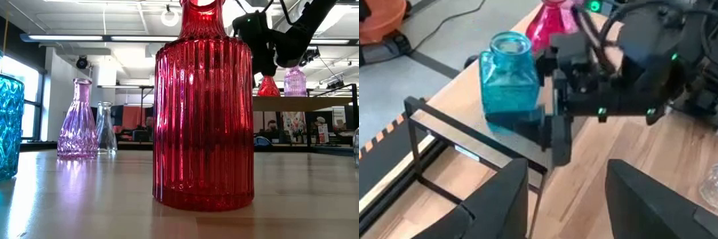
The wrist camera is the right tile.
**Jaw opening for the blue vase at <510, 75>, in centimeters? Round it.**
Approximately 6 centimeters.

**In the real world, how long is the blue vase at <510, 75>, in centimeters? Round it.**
9 centimeters.

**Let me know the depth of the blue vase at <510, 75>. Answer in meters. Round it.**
About 0.42 meters.

